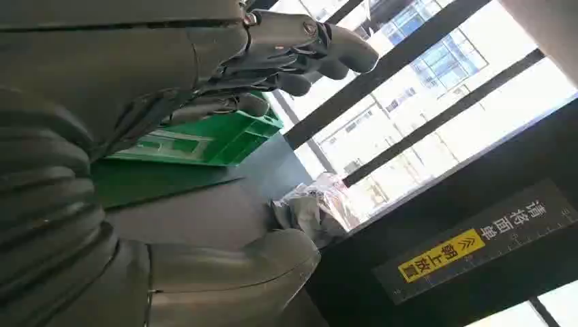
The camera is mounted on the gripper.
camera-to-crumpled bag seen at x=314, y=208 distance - 460 millimetres.
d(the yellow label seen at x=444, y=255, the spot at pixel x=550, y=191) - 135 millimetres.
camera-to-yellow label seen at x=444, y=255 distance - 363 millimetres.
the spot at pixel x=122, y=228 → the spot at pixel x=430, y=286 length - 359 millimetres.
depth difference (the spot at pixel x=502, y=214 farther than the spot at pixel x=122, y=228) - 90 millimetres.
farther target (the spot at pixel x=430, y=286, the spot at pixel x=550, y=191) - The spot at pixel x=430, y=286.
